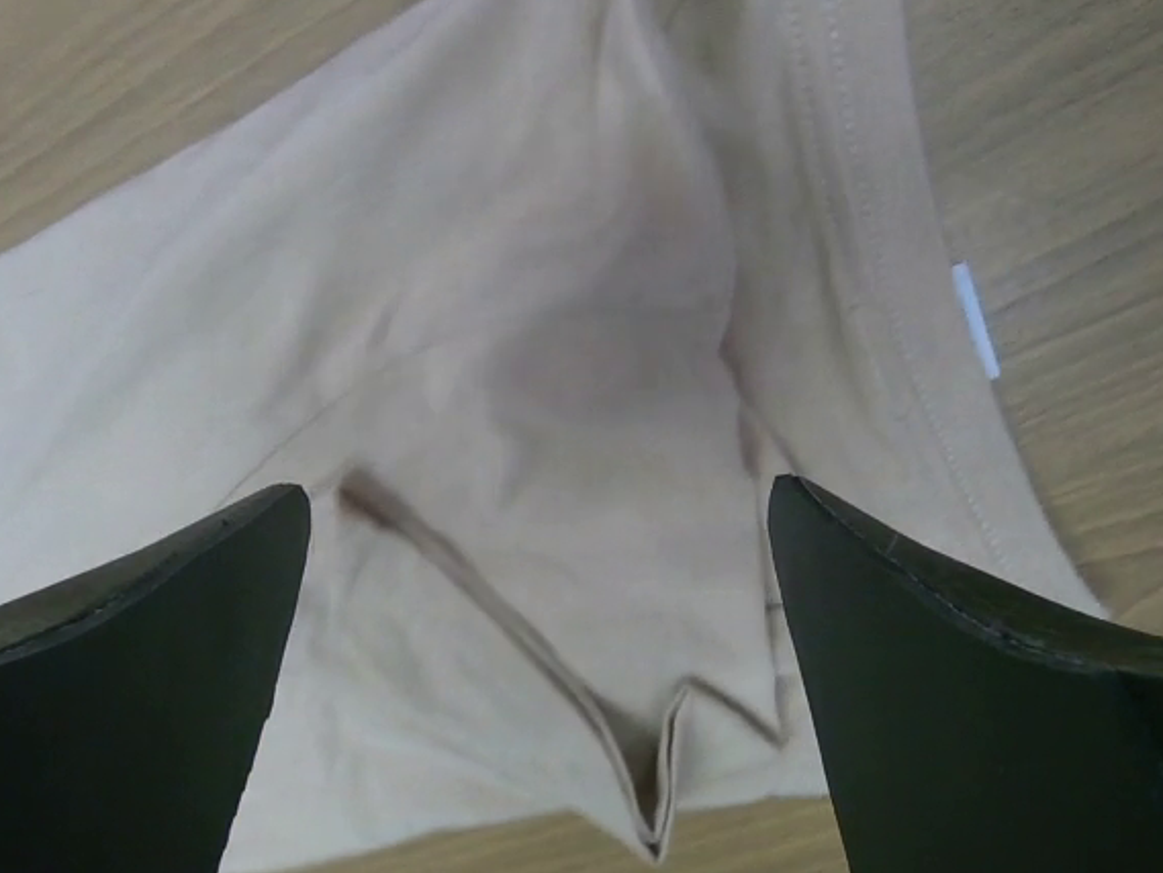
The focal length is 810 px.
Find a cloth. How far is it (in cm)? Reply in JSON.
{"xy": [575, 262], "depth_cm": 20.4}
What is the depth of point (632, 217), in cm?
19.8
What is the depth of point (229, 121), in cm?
20.5
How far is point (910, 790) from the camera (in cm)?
9.1
